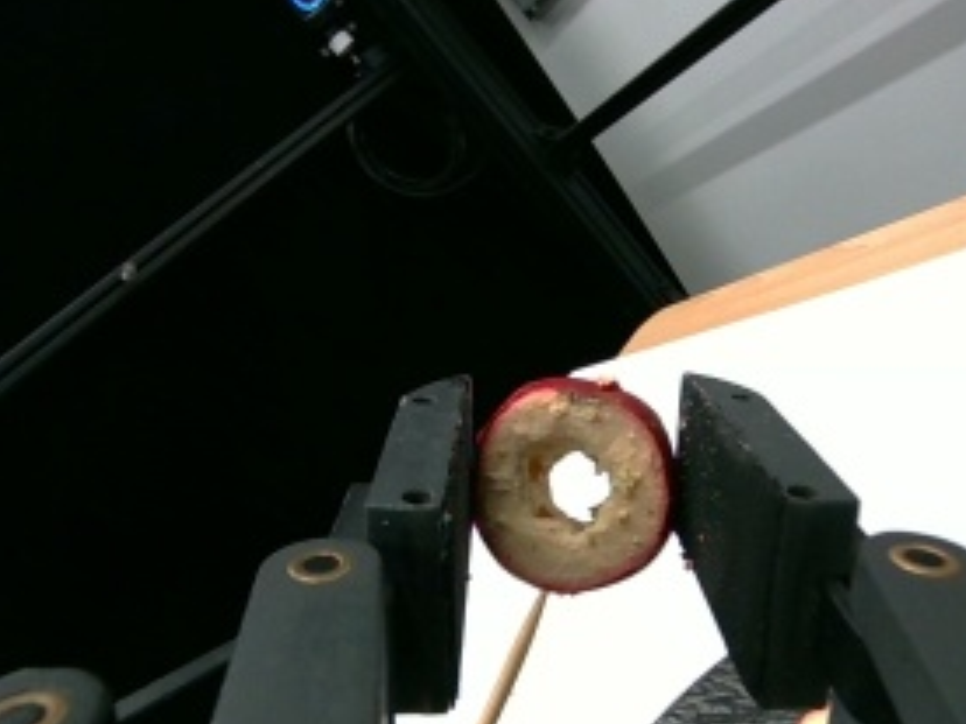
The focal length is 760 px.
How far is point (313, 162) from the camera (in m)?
1.341
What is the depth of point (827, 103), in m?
1.415
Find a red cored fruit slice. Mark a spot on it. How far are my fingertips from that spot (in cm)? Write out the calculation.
Where the fingertips would meet: at (573, 438), depth ≈ 11.2 cm
Red cored fruit slice: at (561, 417), depth ≈ 9.2 cm
Ahead = object depth − fingertip depth = 9.2 − 11.2 = -2.0 cm
Right of the fingertips ≈ -0.3 cm
Down from the fingertips ≈ -0.4 cm
Distance = √(ahead² + right² + down²) = √((-2.0)² + (-0.3)² + (-0.4)²) = 2.1 cm
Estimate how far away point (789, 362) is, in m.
0.390
